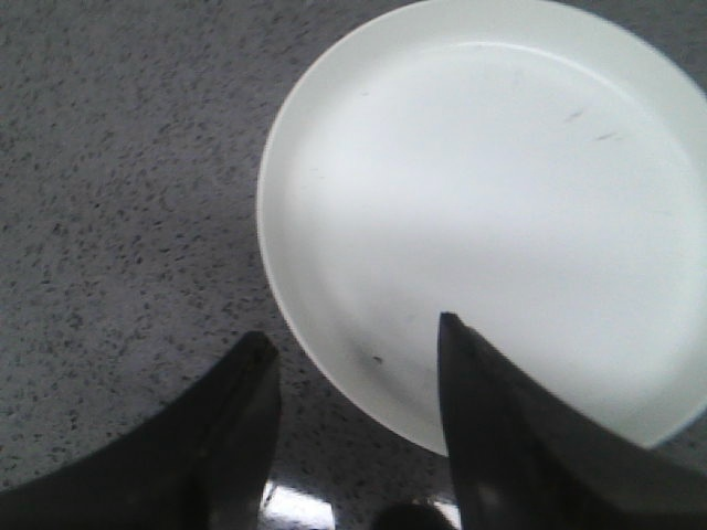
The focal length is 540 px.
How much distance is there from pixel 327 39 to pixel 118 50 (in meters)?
0.096

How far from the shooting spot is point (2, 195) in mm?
230

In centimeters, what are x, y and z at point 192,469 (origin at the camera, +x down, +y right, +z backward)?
(2.9, -2.0, -6.8)

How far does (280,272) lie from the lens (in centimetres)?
21.5

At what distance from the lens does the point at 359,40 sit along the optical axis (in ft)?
0.802

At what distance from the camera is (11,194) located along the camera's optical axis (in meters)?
0.230

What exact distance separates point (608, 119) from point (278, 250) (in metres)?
0.150

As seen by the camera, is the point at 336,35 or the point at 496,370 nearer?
the point at 496,370

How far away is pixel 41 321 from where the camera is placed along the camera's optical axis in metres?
0.214

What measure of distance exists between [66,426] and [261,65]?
0.549 feet

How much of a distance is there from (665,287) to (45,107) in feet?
0.885

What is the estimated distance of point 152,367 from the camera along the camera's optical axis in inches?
8.21

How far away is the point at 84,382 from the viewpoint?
207mm

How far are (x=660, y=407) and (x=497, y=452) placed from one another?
135mm

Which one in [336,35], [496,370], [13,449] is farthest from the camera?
[336,35]

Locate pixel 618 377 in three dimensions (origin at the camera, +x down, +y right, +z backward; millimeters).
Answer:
(50, 97, -202)

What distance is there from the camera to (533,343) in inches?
8.12

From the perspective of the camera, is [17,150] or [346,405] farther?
[17,150]

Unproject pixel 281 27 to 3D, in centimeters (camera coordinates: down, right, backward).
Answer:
(-9.9, -3.4, -25.2)

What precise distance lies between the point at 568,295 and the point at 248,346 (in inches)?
5.83

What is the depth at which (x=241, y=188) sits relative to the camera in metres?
0.229

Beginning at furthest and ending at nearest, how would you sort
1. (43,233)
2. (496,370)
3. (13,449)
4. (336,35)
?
(336,35) → (43,233) → (13,449) → (496,370)
